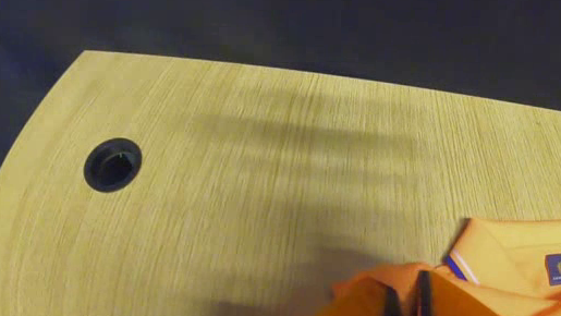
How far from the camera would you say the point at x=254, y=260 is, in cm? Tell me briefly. The estimated depth of the point at x=254, y=260 from the camera is 22.7 cm.
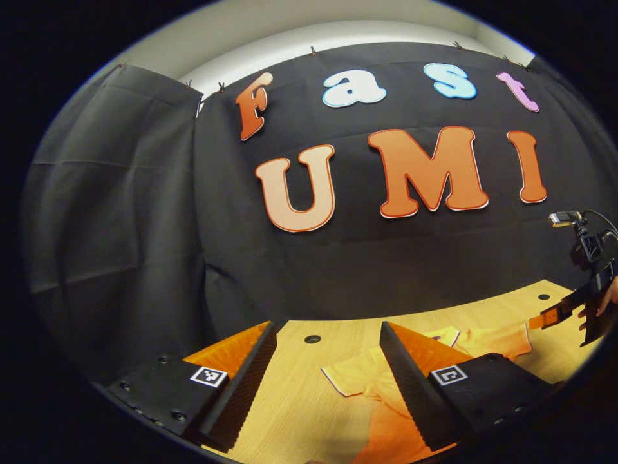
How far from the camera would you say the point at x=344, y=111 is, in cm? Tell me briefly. The estimated depth of the point at x=344, y=111 from the camera is 62.0 cm.
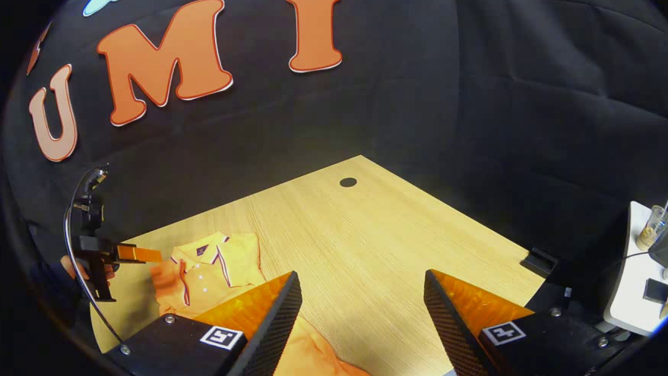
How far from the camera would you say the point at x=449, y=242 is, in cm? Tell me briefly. The estimated depth of the point at x=449, y=242 from the camera is 47.7 cm.
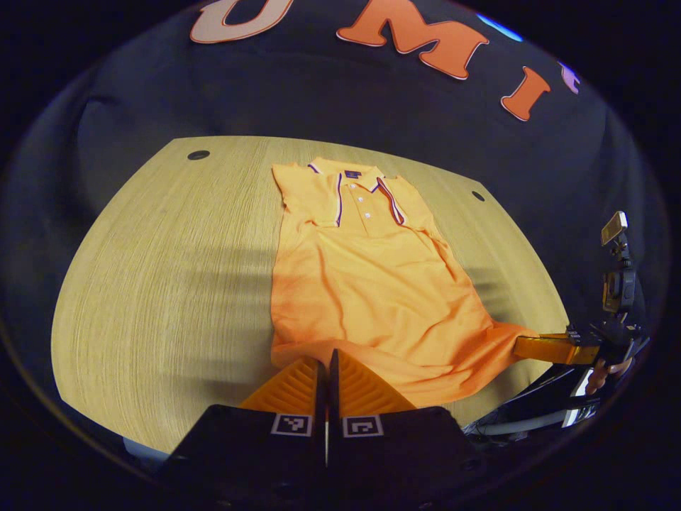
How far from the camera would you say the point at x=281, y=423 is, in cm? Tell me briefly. The estimated depth of the point at x=281, y=423 from the camera is 5.8 cm.
